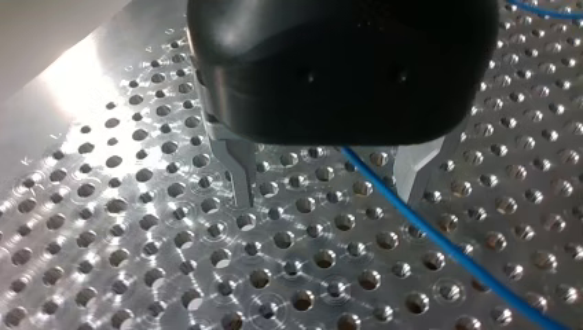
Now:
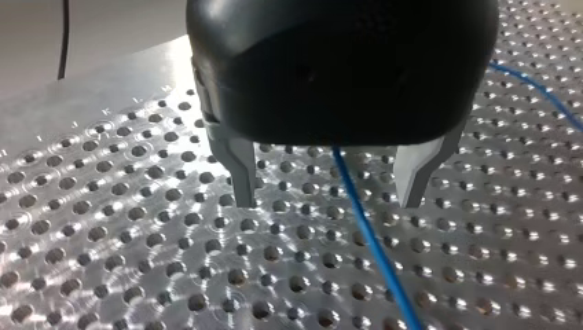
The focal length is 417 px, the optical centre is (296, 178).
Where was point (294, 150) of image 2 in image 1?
hidden
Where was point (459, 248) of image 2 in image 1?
[455, 160]
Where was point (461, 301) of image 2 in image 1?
[480, 210]
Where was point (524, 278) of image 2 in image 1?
[523, 165]
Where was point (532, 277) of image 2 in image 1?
[529, 161]
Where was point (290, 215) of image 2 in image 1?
[283, 193]
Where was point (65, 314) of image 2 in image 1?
out of view
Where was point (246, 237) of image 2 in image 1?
[249, 234]
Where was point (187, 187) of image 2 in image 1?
[161, 208]
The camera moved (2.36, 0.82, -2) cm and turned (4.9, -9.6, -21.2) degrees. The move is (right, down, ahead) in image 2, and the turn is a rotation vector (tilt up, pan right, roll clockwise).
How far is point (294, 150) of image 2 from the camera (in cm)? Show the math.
Match in image 1: hidden, so can't triangulate
Depth: about 24.6 cm
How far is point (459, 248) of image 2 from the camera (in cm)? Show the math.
Match in image 1: (455, 160)
Lens distortion: small
Corrected for the turn = (455, 160) rotated by (-4.9, 9.6, 21.2) degrees = (529, 273)
Parallax in x = 529 - 459 = 70 px
Pixels from centre = 529 - 296 = 233 px
Depth = (focal length * move right - pixels from centre * move ahead) / parallax = (417 * 2.36 - 233 * (-2)) / 70 = (984.12 - (-466)) / 70 = 1450.12 / 70 = 20.7 cm
